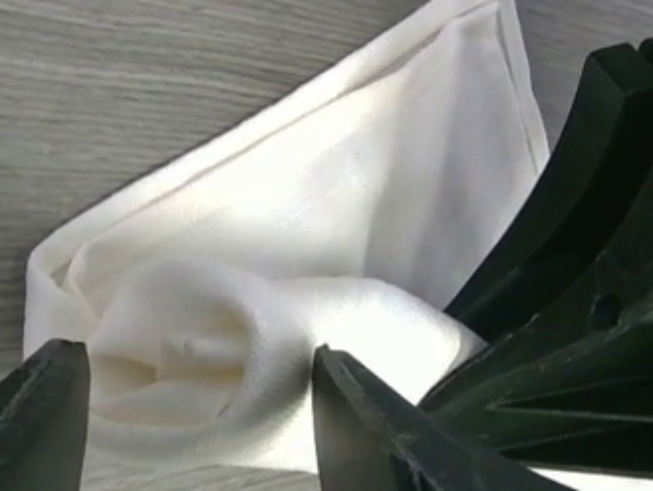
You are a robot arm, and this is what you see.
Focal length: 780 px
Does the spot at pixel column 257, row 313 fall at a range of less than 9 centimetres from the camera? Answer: No.
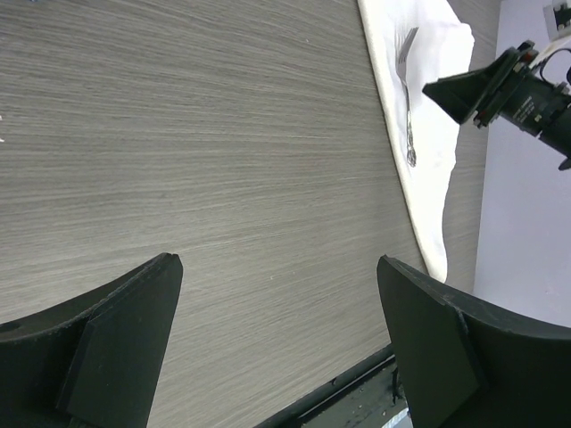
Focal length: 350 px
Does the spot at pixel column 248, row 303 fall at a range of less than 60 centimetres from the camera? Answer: Yes.
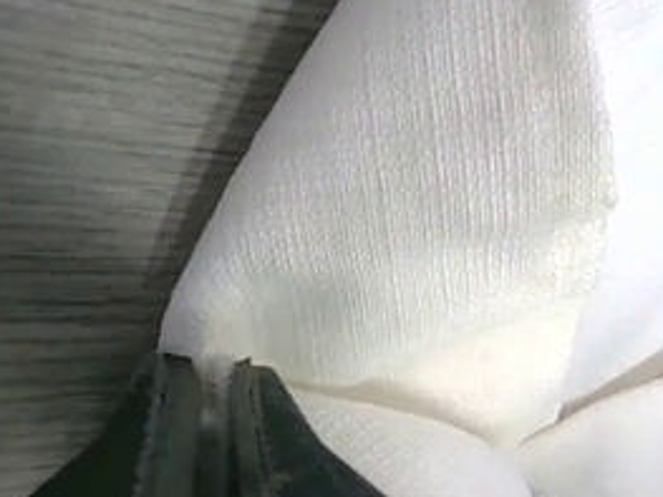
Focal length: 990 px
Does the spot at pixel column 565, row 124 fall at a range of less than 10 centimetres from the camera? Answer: No.
